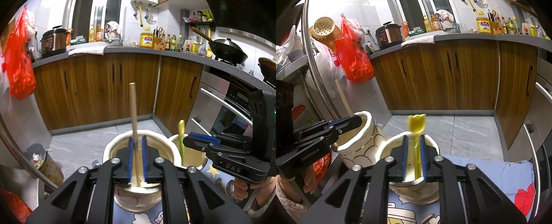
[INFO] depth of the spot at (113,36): 95 centimetres
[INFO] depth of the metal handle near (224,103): 39 centimetres
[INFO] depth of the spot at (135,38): 113 centimetres
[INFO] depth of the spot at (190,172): 6 centimetres
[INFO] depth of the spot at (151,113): 124 centimetres
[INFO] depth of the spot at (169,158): 12 centimetres
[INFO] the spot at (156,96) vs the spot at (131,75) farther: The spot at (156,96)
